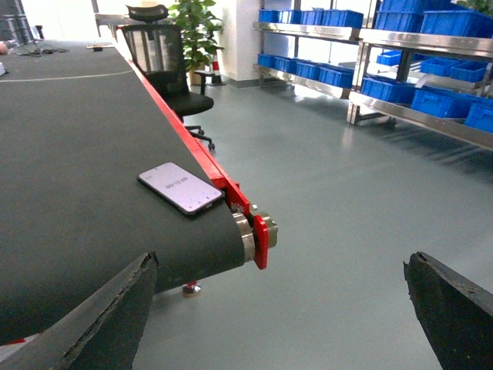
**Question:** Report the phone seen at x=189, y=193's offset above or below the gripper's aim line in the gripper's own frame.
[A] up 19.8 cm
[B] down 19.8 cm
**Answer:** B

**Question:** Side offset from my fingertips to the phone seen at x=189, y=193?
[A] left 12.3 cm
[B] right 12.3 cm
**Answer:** A

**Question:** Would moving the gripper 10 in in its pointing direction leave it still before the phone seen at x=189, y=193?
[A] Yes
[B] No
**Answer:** A

